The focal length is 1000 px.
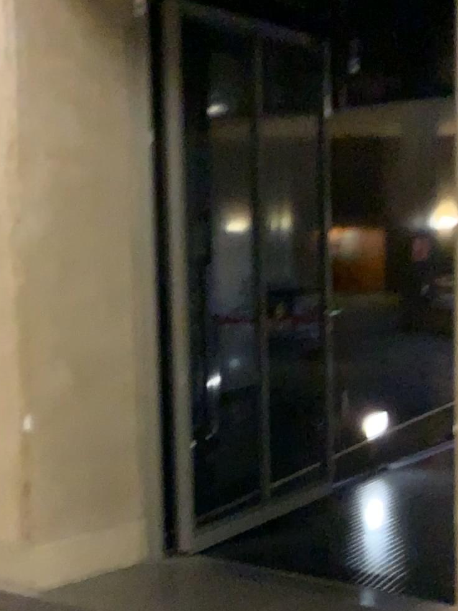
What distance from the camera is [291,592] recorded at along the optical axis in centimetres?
407

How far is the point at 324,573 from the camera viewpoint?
4325 millimetres

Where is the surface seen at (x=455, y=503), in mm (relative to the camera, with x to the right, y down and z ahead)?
(662, 582, 2942)

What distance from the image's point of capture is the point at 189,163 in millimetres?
4552

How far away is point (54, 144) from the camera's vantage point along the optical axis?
4099 mm

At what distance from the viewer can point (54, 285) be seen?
413 centimetres

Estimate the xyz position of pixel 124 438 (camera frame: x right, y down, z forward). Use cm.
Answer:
(-47, 60, 445)

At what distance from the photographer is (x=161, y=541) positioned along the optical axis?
4589 millimetres

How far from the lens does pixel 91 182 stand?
4.25 metres

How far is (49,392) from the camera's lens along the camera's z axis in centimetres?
415

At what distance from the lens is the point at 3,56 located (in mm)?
3968
